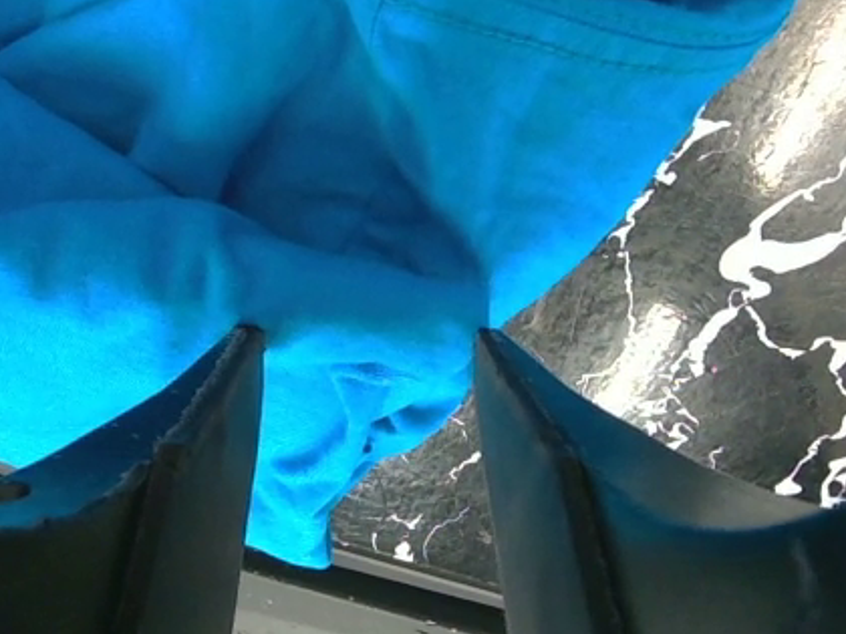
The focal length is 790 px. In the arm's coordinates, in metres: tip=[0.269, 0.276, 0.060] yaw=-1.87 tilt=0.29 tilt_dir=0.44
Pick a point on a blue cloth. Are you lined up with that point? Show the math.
Blue cloth: pixel (113, 65)
Where the gripper would land: (379, 299)
Error right in the image: about -0.058 m
Error up in the image: about 0.039 m
Image right, in the arm's axes = (cos(yaw), sin(yaw)) = (cos(-1.87), sin(-1.87)) = (-0.295, -0.956)
Image up, in the arm's axes = (-sin(yaw), cos(yaw)) = (0.956, -0.295)
Move = error right * image right + error up * image up = -0.058 * (-0.295, -0.956) + 0.039 * (0.956, -0.295) = (0.054, 0.044) m
Target = tip + move = (0.269, 0.276) + (0.054, 0.044) = (0.323, 0.320) m
Distance to move = sqrt(0.054^2 + 0.044^2) = 0.070 m
Lined up (within 0.02 m)? 0.070 >= 0.02, so no
